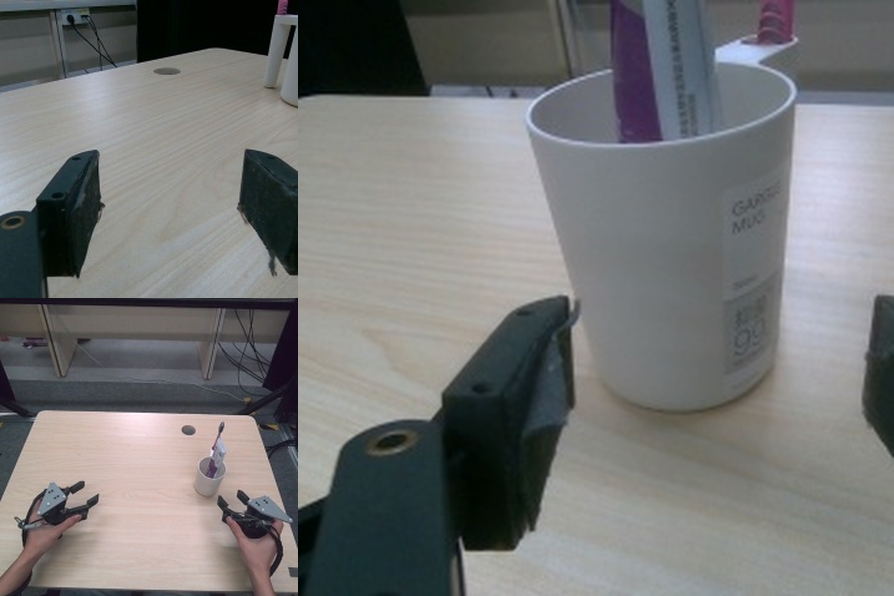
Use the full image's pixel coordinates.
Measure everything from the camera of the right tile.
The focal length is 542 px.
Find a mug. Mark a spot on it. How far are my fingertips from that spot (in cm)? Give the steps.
Where the fingertips would meet: at (715, 329), depth ≈ 11.2 cm
Mug: at (674, 234), depth ≈ 13.9 cm
Ahead = object depth − fingertip depth = 13.9 − 11.2 = 2.7 cm
Right of the fingertips ≈ -0.8 cm
Down from the fingertips ≈ -2.3 cm
Distance = √(ahead² + right² + down²) = √(2.7² + (-0.8)² + (-2.3)²) = 3.6 cm
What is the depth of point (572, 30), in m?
1.612
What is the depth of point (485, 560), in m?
0.152
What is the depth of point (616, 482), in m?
0.168
